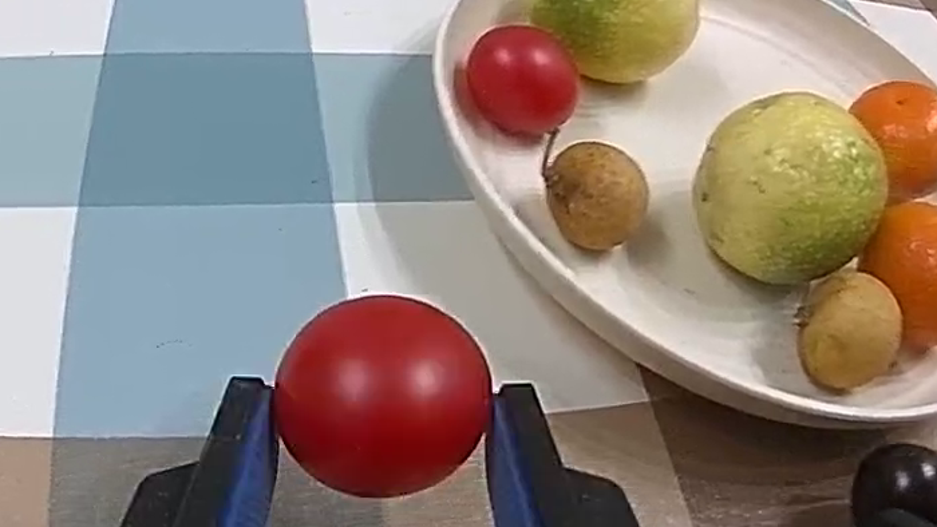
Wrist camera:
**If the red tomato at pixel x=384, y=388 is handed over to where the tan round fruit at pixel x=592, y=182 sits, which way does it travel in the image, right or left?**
right

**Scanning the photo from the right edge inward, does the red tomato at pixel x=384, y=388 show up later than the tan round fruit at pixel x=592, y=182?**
yes

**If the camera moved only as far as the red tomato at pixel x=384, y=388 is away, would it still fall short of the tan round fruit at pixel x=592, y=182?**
yes

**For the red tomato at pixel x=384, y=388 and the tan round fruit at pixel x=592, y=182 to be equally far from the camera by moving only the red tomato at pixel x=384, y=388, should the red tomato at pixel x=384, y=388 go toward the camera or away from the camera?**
away from the camera

